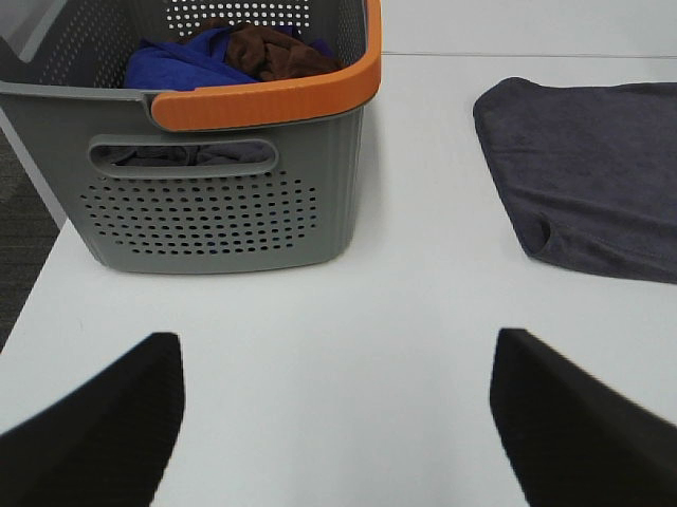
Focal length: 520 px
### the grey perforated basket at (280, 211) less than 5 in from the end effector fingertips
No.

